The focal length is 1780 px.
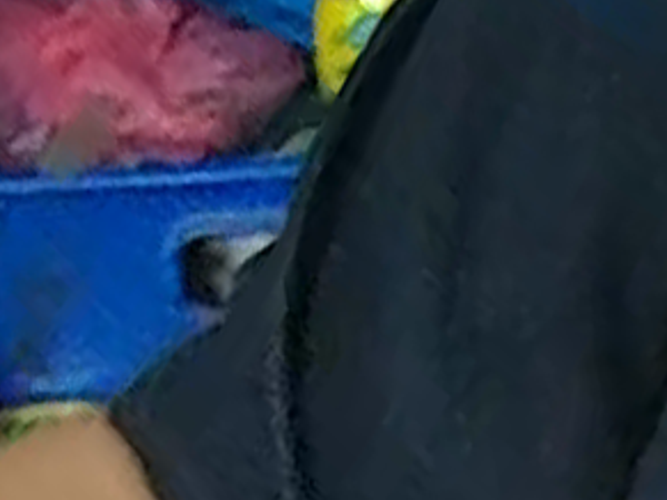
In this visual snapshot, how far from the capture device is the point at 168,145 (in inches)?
27.33

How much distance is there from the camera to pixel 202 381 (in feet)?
1.16

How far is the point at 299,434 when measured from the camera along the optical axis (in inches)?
12.79

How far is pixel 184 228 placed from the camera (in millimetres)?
700

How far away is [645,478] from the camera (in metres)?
0.24

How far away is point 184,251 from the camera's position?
700 millimetres

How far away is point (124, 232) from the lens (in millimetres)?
692

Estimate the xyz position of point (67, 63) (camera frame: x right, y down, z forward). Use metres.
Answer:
(-0.107, -0.075, 0.714)

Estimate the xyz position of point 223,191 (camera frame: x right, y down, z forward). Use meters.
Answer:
(-0.044, -0.023, 0.709)

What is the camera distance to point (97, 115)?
2.302ft

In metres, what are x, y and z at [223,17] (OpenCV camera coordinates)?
(-0.048, -0.101, 0.773)

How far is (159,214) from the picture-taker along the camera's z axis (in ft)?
2.29
